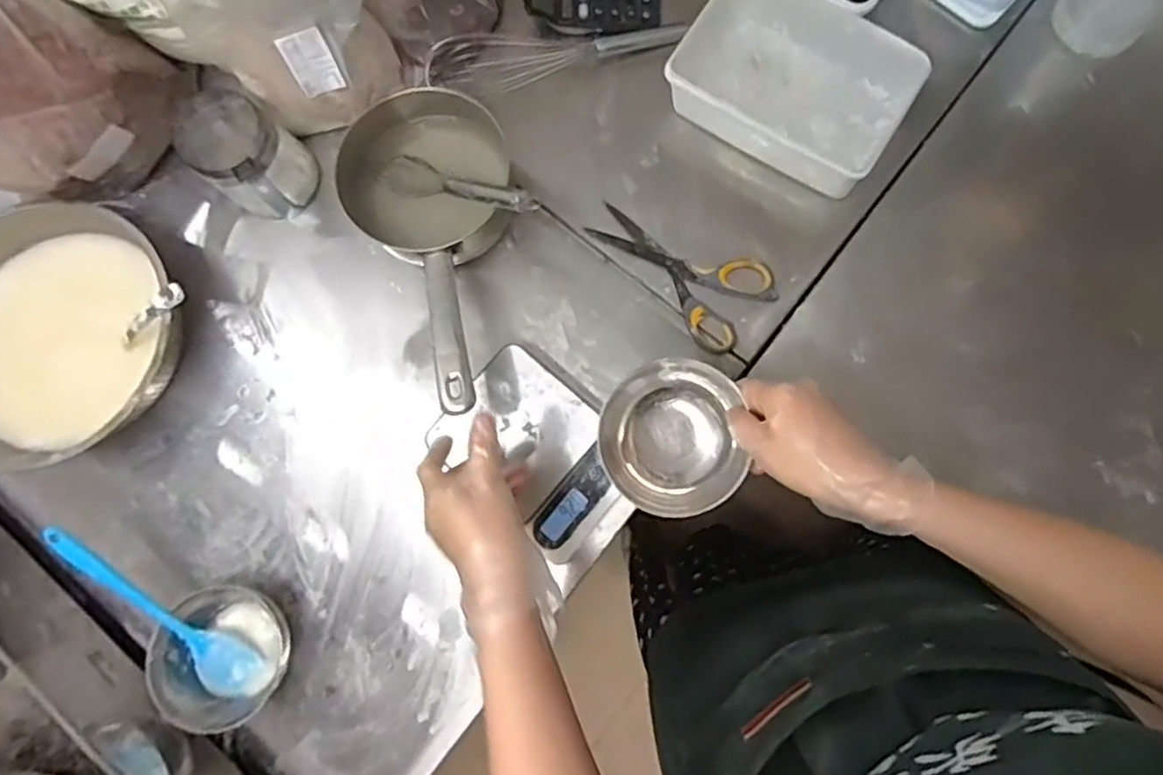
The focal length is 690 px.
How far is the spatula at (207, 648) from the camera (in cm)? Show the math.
Edge pixels: (42, 538), (273, 677)
Physical span across the line of sight ~ 22.6 cm
Span in pixels = sqrt((273 - 42)**2 + (677 - 538)**2) = 270 px
Distance from the camera = focal length * physical span / span in pixels = 690 * 22.6 / 270 = 57.8 cm
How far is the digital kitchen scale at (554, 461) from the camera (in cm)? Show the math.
Edge pixels: (473, 378), (625, 520)
Physical span across the line of sight ~ 19.3 cm
Span in pixels = sqrt((625 - 473)**2 + (520 - 378)**2) = 208 px
Distance from the camera = focal length * physical span / span in pixels = 690 * 19.3 / 208 = 64.0 cm
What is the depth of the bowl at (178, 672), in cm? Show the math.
Edge pixels: (218, 584), (218, 734)
Physical span across the line of sight ~ 13.2 cm
Span in pixels = 734 - 584 = 150 px
Distance from the camera = focal length * physical span / span in pixels = 690 * 13.2 / 150 = 60.7 cm
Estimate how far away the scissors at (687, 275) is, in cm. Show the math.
Edge pixels: (586, 228), (775, 301)
Physical span across the line of sight ~ 20.2 cm
Span in pixels = sqrt((775 - 586)**2 + (301 - 228)**2) = 203 px
Distance from the camera = focal length * physical span / span in pixels = 690 * 20.2 / 203 = 68.7 cm
